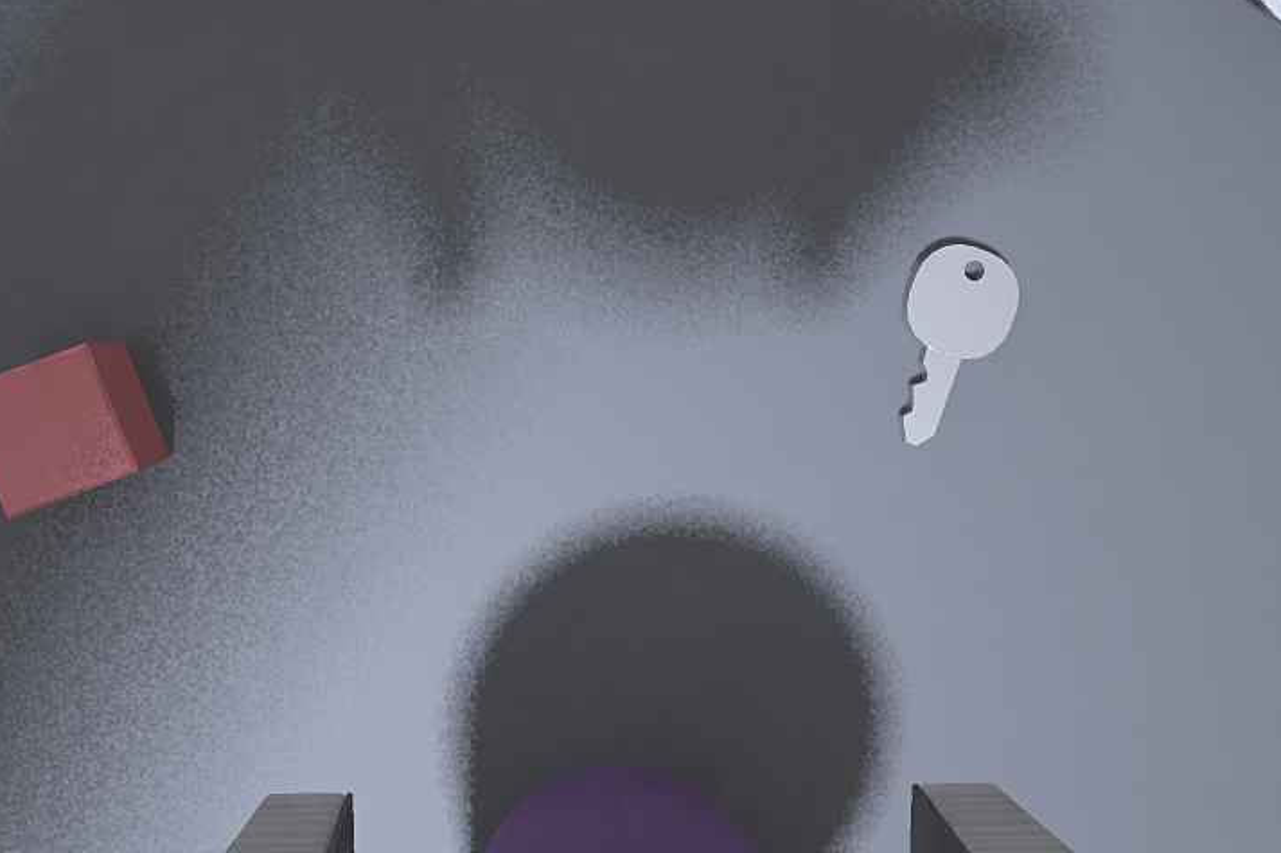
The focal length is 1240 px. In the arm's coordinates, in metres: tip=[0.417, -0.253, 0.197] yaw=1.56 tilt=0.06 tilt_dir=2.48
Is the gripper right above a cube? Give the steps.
Cube: at (61, 424)
Spot straight below the gripper: (556, 578)
Offset right in the picture ≈ -0.085 m
Offset up in the picture ≈ 0.032 m
Picture right, in the arm's axes = (cos(yaw), sin(yaw)) = (cos(1.56), sin(1.56)) = (0.011, 1.000)
Picture up, in the arm's axes = (-sin(yaw), cos(yaw)) = (-1.000, 0.011)
Move = offset right × picture right + offset up × picture up = -0.085 × (0.011, 1.000) + 0.032 × (-1.000, 0.011) = (-0.033, -0.085) m
New position = tip + move = (0.417, -0.253) + (-0.033, -0.085) = (0.384, -0.338) m
Distance to move = √((-0.033)² + (-0.085)²) = 0.091 m
Lined up (within 0.02 m)? 0.091 ≥ 0.02, so no
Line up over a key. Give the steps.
Key: at (951, 325)
Spot straight below the gripper: (556, 578)
Offset right in the picture ≈ 0.077 m
Offset up in the picture ≈ 0.049 m
Picture right, in the arm's axes = (cos(yaw), sin(yaw)) = (cos(1.56), sin(1.56)) = (0.011, 1.000)
Picture up, in the arm's axes = (-sin(yaw), cos(yaw)) = (-1.000, 0.011)
Move = offset right × picture right + offset up × picture up = 0.077 × (0.011, 1.000) + 0.049 × (-1.000, 0.011) = (-0.048, 0.078) m
New position = tip + move = (0.417, -0.253) + (-0.048, 0.078) = (0.369, -0.175) m
Distance to move = √((-0.048)² + 0.078²) = 0.092 m
Lined up before the move (within 0.02 m)? 0.092 ≥ 0.02, so no
